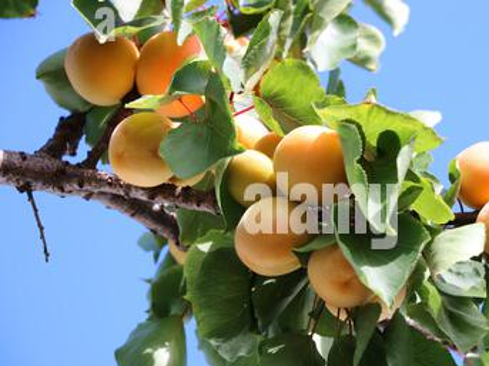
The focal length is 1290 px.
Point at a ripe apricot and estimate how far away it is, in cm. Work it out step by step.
Pixel: (164, 70)
Edges: (161, 32), (173, 117)
Apparent span = sqrt((173 - 161)^2 + (117 - 32)^2) = 86 px
Physical span: about 5.3 cm
Distance = focal length * physical span / apparent span = 1290 * 5.3 / 86 = 79.5 cm
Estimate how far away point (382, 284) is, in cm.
61.8
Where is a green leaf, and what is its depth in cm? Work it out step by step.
Pixel: (381, 124)
Edges: (312, 101), (442, 140)
Apparent span = sqrt((442 - 312)^2 + (140 - 101)^2) = 136 px
Physical span: about 6.8 cm
Distance = focal length * physical span / apparent span = 1290 * 6.8 / 136 = 64.5 cm
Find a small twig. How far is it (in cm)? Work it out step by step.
Pixel: (37, 220)
Edges: (26, 187), (47, 261)
Apparent span = sqrt((47 - 26)^2 + (261 - 187)^2) = 77 px
Physical span: about 4.7 cm
Distance = focal length * physical span / apparent span = 1290 * 4.7 / 77 = 78.7 cm
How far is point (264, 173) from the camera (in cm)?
69.2
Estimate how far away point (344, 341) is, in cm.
72.9
